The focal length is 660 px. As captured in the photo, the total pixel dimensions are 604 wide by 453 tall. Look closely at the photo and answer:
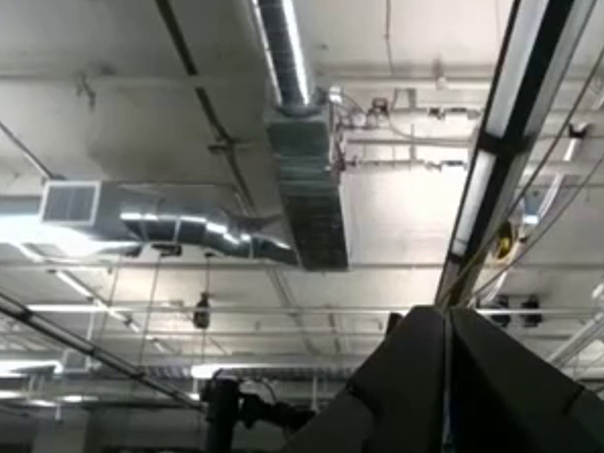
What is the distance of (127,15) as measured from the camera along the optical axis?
2.473m

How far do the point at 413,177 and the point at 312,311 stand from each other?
1778 mm

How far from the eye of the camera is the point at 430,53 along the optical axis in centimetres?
252.6

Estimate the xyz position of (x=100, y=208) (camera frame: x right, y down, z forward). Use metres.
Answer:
(-0.970, -0.090, 3.369)

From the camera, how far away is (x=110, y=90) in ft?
9.312

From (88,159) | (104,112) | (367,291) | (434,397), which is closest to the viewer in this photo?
(434,397)

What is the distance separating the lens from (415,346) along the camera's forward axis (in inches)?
3.39

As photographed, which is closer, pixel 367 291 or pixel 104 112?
pixel 104 112

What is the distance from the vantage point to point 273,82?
247.6 centimetres

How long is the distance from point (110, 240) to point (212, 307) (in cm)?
143.2

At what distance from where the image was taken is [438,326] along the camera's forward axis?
0.309ft

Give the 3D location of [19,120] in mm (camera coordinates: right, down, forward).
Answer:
(-1219, -463, 3034)

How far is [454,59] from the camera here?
254.4 cm

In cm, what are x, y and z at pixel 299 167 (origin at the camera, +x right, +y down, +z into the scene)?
(0.1, -25.3, 284.9)

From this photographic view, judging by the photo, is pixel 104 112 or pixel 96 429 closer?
pixel 104 112

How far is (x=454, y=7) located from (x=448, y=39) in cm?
15.5

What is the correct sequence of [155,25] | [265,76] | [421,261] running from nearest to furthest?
[155,25], [265,76], [421,261]

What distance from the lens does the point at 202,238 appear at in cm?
350.1

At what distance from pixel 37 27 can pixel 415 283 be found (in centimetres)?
263.6

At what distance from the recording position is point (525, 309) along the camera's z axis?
13.292ft

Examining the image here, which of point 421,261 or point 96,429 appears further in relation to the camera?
point 96,429

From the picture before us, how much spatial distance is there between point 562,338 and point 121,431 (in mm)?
3245

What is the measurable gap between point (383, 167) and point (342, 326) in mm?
2005
